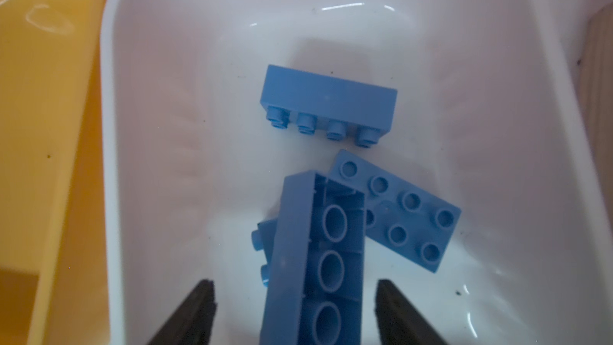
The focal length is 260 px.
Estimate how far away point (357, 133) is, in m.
0.132
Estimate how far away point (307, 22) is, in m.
0.158
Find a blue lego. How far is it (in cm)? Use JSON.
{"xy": [291, 343], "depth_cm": 7.9}
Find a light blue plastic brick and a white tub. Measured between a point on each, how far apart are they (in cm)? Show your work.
Light blue plastic brick: at (342, 106), depth ≈ 12.2 cm
White tub: at (404, 2), depth ≈ 14.7 cm
Offset across the image ≈ 7.2 cm
Depth offset = 14.7 − 12.2 = 2.5 cm
Distance = √(offset across the image² + depth offset²) = √(7.2² + 2.5²) = 7.6 cm
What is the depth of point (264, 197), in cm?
15.1
